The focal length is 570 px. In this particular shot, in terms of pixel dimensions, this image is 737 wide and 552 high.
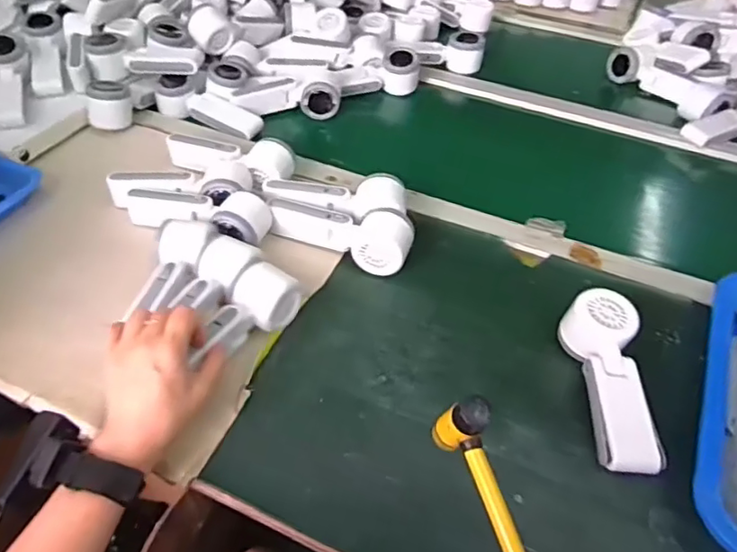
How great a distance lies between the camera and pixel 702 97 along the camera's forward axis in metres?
0.924

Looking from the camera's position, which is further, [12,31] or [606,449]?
[12,31]

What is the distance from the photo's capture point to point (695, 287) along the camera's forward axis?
675 millimetres

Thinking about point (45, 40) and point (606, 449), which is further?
point (45, 40)

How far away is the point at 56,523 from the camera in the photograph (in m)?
0.379

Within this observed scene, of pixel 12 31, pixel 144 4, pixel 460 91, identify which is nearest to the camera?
pixel 12 31

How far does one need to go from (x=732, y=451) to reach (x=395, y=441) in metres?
0.287

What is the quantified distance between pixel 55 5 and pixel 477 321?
0.804 m

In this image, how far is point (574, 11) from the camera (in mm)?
1275

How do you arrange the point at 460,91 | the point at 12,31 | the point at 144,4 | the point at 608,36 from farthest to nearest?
1. the point at 608,36
2. the point at 460,91
3. the point at 144,4
4. the point at 12,31

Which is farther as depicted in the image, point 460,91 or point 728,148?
point 460,91

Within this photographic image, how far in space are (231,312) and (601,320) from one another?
344 mm

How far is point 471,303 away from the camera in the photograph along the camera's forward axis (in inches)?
24.06

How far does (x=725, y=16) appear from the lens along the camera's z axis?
106.6 centimetres

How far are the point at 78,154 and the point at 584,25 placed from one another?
1.076 meters

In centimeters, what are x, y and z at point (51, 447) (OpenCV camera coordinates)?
(-22.8, 12.4, 39.3)

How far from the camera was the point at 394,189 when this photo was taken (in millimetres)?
667

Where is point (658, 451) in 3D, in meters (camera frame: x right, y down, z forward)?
(0.240, 0.147, 0.494)

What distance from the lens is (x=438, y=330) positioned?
1.903ft

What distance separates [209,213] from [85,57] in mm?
373

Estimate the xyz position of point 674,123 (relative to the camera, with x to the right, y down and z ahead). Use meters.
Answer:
(0.490, -0.245, 0.957)

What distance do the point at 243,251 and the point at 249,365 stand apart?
11.4 cm

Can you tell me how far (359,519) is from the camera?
0.455 meters
